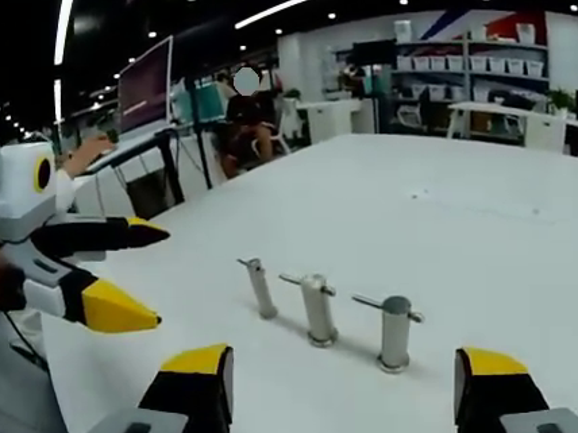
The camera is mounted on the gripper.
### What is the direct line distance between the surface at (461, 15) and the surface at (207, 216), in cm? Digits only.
599

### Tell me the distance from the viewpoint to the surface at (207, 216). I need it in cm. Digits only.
54

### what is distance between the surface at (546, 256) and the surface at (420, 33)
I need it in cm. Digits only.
589

